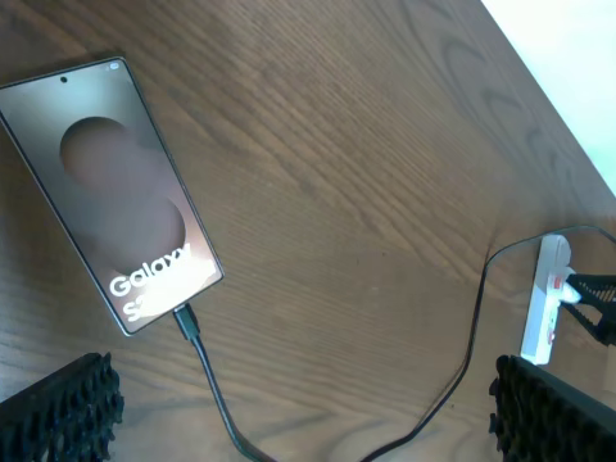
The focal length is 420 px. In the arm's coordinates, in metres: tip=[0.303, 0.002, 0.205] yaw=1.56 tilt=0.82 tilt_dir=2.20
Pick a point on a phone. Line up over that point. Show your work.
Phone: pixel (72, 113)
Where the gripper would land: (93, 284)
Error right in the image ≈ -0.012 m
Error up in the image ≈ 0.101 m
Image right, in the arm's axes = (cos(yaw), sin(yaw)) = (cos(1.56), sin(1.56)) = (0.011, 1.000)
Image up, in the arm's axes = (-sin(yaw), cos(yaw)) = (-1.000, 0.011)
Move = error right × image right + error up × image up = -0.012 × (0.011, 1.000) + 0.101 × (-1.000, 0.011) = (-0.101, -0.011) m
New position = tip + move = (0.303, 0.002) + (-0.101, -0.011) = (0.202, -0.009) m
Distance to move = √((-0.101)² + (-0.011)²) = 0.102 m
Already lined up (within 0.02 m)? 0.102 ≥ 0.02, so no
